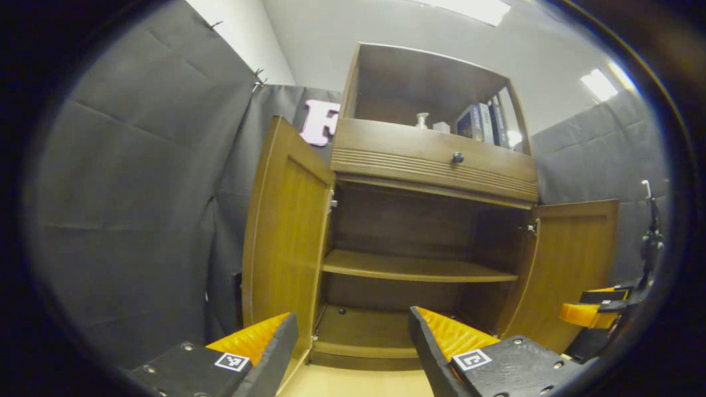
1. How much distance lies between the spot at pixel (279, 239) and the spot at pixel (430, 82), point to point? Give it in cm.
roughly 89.9cm
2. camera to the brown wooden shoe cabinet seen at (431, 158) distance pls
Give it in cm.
Estimated at 46.3cm.
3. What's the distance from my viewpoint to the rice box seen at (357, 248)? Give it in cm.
This photo doesn't show any rice box.
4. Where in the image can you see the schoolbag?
I don't see any schoolbag in this image.
